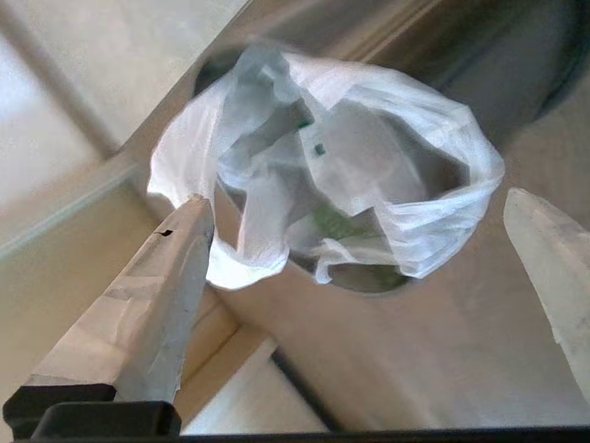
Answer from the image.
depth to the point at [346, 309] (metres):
0.98
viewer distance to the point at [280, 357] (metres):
1.53
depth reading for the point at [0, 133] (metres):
1.31
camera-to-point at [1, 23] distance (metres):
1.31
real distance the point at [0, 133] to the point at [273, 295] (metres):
0.99
